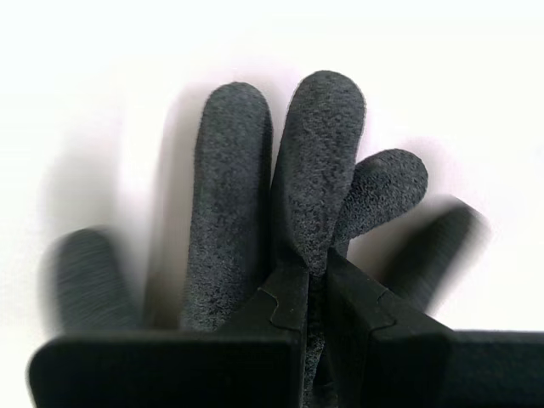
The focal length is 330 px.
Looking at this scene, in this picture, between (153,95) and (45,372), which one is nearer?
(45,372)

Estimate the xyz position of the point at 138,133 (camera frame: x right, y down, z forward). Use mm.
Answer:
(-46, -24, 112)

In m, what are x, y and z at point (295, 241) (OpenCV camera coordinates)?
(0.006, 0.010, 0.092)

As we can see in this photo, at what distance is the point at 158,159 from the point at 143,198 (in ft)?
0.051

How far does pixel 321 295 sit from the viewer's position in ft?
0.291

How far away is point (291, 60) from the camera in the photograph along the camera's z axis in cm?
11.1

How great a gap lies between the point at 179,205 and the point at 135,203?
0.051 feet

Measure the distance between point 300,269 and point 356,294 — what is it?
0.059 ft

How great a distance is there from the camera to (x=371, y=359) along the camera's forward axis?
0.186 ft

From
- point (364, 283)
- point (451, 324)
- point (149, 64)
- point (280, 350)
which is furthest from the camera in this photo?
point (451, 324)

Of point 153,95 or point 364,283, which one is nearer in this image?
point 364,283

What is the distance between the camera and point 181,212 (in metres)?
0.122

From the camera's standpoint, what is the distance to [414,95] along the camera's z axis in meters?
0.119

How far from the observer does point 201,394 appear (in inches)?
1.38

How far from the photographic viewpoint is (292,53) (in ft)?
0.364

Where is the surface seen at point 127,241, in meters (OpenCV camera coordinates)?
(-0.054, 0.014, 0.123)

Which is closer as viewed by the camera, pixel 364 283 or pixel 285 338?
pixel 285 338

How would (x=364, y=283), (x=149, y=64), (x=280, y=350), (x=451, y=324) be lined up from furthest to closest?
(x=451, y=324) → (x=149, y=64) → (x=364, y=283) → (x=280, y=350)

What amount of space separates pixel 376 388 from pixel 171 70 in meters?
0.105

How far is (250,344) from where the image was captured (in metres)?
0.033

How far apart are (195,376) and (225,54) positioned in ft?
0.329

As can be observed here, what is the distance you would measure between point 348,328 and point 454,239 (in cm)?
7.5

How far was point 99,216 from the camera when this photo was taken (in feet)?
0.391
